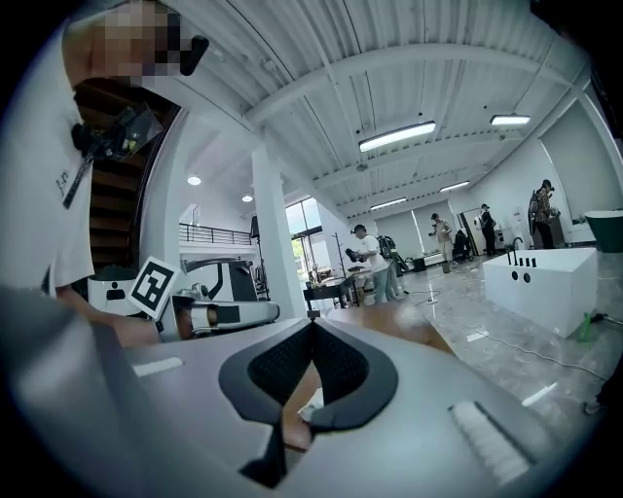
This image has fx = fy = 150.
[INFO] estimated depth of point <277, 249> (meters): 1.29
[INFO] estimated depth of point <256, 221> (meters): 2.10
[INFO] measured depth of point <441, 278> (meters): 2.88
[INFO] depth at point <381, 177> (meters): 3.12
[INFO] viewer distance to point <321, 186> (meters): 2.82
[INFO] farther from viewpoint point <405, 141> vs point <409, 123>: point <405, 141>
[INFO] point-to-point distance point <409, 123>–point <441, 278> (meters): 3.40
